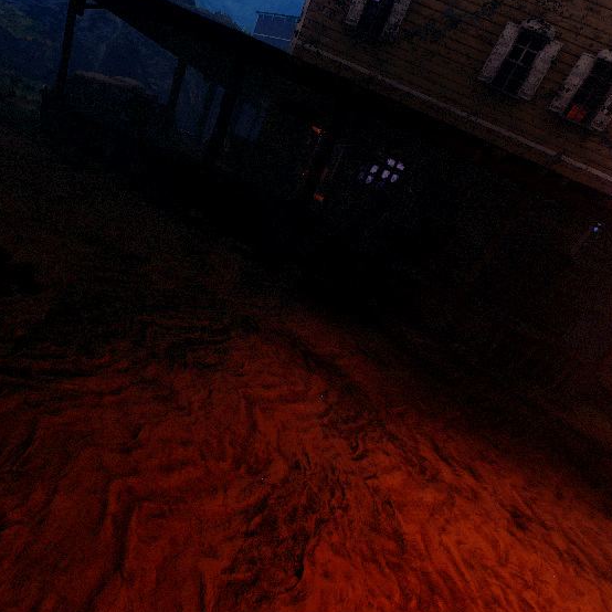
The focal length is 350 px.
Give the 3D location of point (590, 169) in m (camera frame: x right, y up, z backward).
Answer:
(7.62, 3.66, -9.72)

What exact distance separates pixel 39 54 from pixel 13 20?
3391mm

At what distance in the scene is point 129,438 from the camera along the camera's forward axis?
2.45 meters

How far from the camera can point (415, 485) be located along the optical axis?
3.33 m

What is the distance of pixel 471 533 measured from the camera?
10.1 feet

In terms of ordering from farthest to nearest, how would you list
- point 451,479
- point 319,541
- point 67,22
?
point 67,22
point 451,479
point 319,541

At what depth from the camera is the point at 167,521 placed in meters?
2.06

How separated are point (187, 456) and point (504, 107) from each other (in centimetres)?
1154

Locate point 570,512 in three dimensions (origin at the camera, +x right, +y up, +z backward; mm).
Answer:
(2952, -2311, -4040)

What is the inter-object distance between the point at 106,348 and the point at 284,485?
1940 mm

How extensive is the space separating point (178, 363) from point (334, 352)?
2330 mm

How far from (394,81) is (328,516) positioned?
11.2 metres

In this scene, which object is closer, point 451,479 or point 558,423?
point 451,479

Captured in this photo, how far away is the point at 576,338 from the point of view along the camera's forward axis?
15.3m

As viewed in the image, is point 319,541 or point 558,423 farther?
point 558,423

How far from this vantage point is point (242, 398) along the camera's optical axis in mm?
3298

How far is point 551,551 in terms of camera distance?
130 inches

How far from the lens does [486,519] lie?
10.9ft

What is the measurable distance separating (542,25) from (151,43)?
22641 millimetres

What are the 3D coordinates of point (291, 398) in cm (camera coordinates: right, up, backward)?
(-16, -96, -368)

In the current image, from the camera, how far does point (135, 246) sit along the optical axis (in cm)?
528

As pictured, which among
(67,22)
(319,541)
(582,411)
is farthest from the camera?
(67,22)

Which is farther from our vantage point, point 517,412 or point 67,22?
point 67,22
